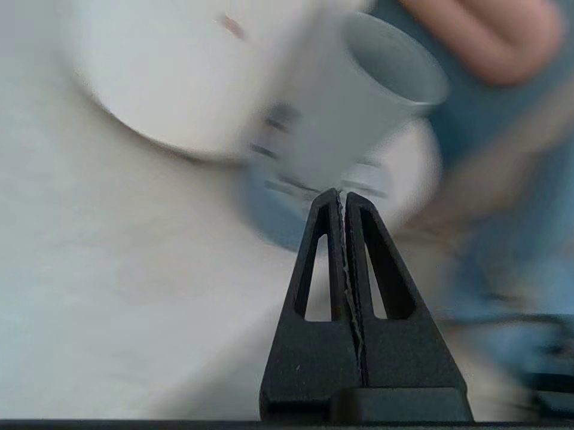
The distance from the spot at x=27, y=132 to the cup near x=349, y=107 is 24.5 centimetres.
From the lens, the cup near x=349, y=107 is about 23.3 centimetres away.
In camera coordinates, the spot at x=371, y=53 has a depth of 27.1 centimetres.
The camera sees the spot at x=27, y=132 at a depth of 30.5 centimetres.
